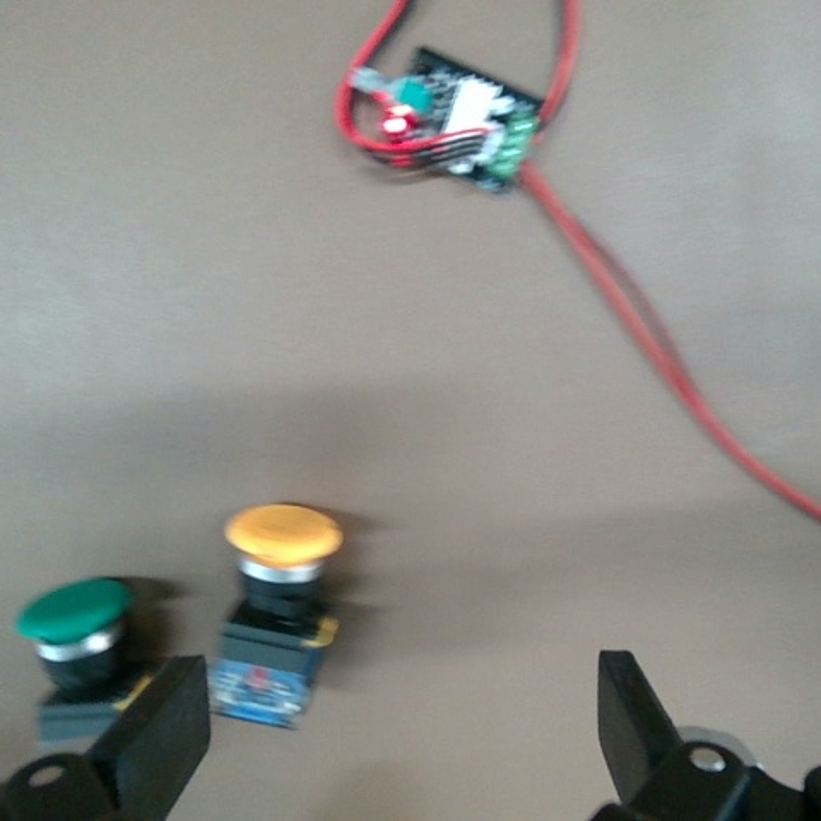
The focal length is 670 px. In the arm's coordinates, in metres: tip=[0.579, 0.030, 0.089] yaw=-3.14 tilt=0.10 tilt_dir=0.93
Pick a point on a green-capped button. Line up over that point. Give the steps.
Green-capped button: pixel (79, 608)
Where the gripper would land: (437, 533)
Offset right in the image: about -0.135 m
Offset up in the image: about -0.023 m
Image right, in the arm's axes = (cos(yaw), sin(yaw)) = (cos(-3.14), sin(-3.14)) = (-1.000, -0.002)
Image up, in the arm's axes = (-sin(yaw), cos(yaw)) = (0.002, -1.000)
Move = offset right * image right + offset up * image up = -0.135 * (-1.000, -0.002) + (-0.023) * (0.002, -1.000) = (0.135, 0.023) m
New position = tip + move = (0.579, 0.030) + (0.135, 0.023) = (0.714, 0.053) m
Length of the move = sqrt(0.135^2 + 0.023^2) = 0.137 m
Lined up to begin with (within 0.02 m)? 0.137 >= 0.02, so no
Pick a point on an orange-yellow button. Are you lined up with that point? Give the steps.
Orange-yellow button: pixel (274, 534)
Where the gripper would land: (437, 533)
Offset right in the image: about -0.056 m
Offset up in the image: about 0.008 m
Image right, in the arm's axes = (cos(yaw), sin(yaw)) = (cos(-3.14), sin(-3.14)) = (-1.000, -0.002)
Image up, in the arm's axes = (-sin(yaw), cos(yaw)) = (0.002, -1.000)
Move = offset right * image right + offset up * image up = -0.056 * (-1.000, -0.002) + 0.008 * (0.002, -1.000) = (0.056, -0.008) m
New position = tip + move = (0.579, 0.030) + (0.056, -0.008) = (0.635, 0.022) m
Length of the move = sqrt(0.056^2 + (-0.008)^2) = 0.057 m
Lined up (within 0.02 m)? 0.057 >= 0.02, so no
